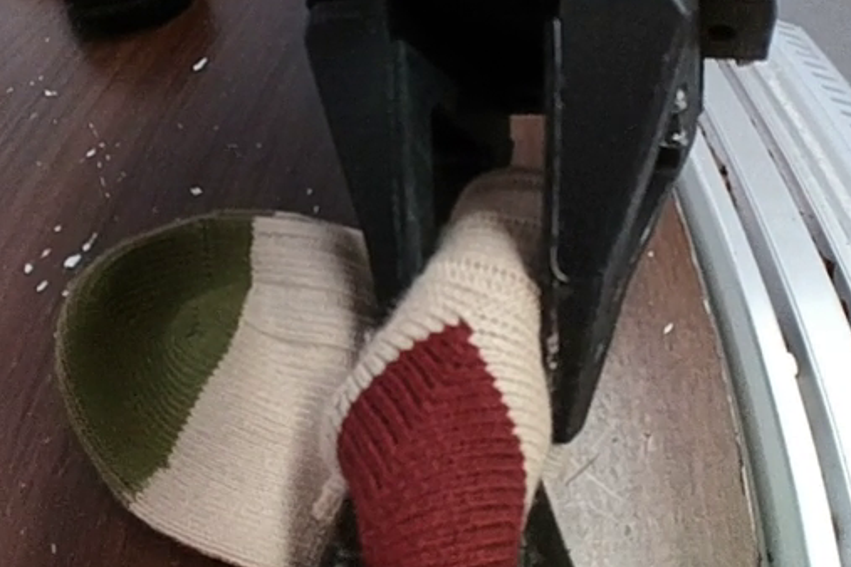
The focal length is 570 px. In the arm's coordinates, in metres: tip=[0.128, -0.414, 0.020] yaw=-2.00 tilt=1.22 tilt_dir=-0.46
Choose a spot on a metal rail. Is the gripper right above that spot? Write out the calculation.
Metal rail: at (824, 341)
Spot straight below the gripper: (443, 495)
Offset right in the picture: about 0.117 m
Offset up in the picture: about 0.042 m
Picture right, in the arm's axes = (cos(yaw), sin(yaw)) = (cos(-2.00), sin(-2.00)) = (-0.416, -0.909)
Picture up, in the arm's axes = (-sin(yaw), cos(yaw)) = (0.909, -0.416)
Move = offset right * picture right + offset up * picture up = 0.117 * (-0.416, -0.909) + 0.042 * (0.909, -0.416) = (-0.010, -0.124) m
Goal = tip + move = (0.128, -0.414) + (-0.010, -0.124) = (0.118, -0.538) m
Distance to move = sqrt((-0.010)^2 + (-0.124)^2) = 0.124 m
Lined up (within 0.02 m)? 0.124 >= 0.02, so no
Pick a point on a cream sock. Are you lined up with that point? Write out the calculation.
Cream sock: at (239, 411)
Spot straight below the gripper: (443, 495)
Offset right in the picture: about -0.042 m
Offset up in the picture: about 0.016 m
Picture right, in the arm's axes = (cos(yaw), sin(yaw)) = (cos(-2.00), sin(-2.00)) = (-0.416, -0.909)
Picture up, in the arm's axes = (-sin(yaw), cos(yaw)) = (0.909, -0.416)
Move = offset right * picture right + offset up * picture up = -0.042 * (-0.416, -0.909) + 0.016 * (0.909, -0.416) = (0.032, 0.032) m
Goal = tip + move = (0.128, -0.414) + (0.032, 0.032) = (0.160, -0.382) m
Distance to move = sqrt(0.032^2 + 0.032^2) = 0.045 m
Lined up (within 0.02 m)? 0.045 >= 0.02, so no
